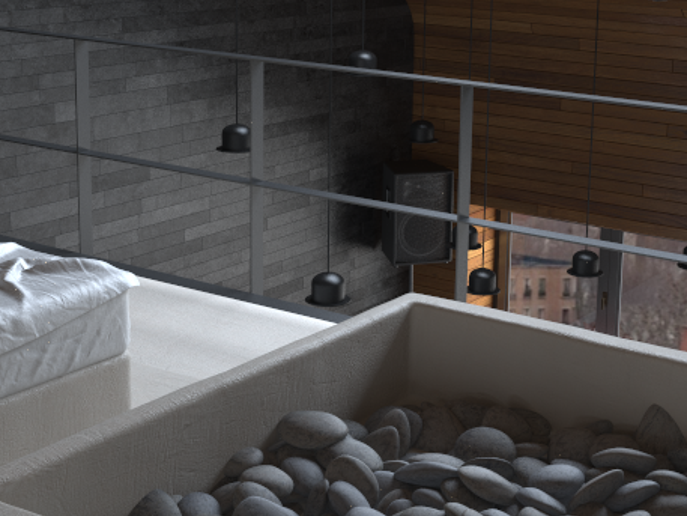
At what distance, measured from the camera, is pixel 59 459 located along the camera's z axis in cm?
237

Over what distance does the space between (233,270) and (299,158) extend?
36.3 inches

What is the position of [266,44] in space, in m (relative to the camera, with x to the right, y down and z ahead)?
(-0.49, -1.38, 8.63)

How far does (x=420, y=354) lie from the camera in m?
3.22

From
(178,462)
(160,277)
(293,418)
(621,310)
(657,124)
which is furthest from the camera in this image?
(621,310)

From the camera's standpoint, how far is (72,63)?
7.36 m

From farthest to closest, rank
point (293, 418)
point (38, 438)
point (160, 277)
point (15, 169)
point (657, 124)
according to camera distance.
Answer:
1. point (657, 124)
2. point (15, 169)
3. point (160, 277)
4. point (38, 438)
5. point (293, 418)

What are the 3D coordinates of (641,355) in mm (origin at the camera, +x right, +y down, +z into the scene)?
(642, 212, 2859)

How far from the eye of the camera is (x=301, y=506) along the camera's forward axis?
106 inches

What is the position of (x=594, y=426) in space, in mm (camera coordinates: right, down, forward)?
(547, 367, 2905)

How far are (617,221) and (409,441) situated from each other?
21.8 feet

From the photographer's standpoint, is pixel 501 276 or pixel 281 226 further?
pixel 501 276

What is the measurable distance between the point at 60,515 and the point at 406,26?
7.84m

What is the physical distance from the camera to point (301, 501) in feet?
8.97

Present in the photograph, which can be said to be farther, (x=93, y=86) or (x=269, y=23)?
(x=269, y=23)

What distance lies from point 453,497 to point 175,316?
249 cm

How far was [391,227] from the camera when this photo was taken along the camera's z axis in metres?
9.62

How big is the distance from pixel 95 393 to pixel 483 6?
674 cm

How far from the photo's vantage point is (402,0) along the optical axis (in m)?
9.77

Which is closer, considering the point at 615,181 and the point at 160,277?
the point at 160,277

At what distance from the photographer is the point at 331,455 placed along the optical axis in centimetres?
275

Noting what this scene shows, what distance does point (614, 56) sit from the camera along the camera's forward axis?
902cm

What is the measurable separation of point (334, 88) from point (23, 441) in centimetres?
644
